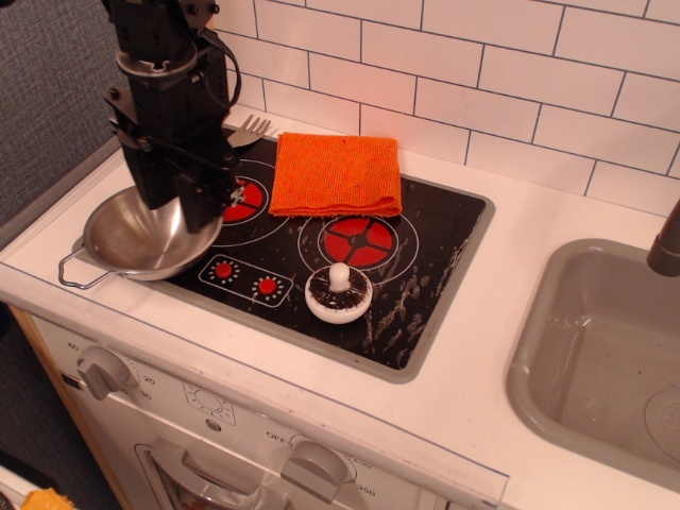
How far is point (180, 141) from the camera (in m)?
0.35
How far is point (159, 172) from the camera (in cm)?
39.8
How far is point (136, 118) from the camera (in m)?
0.36
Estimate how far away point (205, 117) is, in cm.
36.0
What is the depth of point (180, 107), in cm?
34.1
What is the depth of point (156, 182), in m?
0.40
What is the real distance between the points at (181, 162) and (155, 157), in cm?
2.4
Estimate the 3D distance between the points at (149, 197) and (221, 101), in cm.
8.1
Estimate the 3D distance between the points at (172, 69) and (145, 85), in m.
0.02
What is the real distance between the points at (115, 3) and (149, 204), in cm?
13.4
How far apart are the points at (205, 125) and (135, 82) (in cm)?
4.4
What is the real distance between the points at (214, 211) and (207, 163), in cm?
4.7
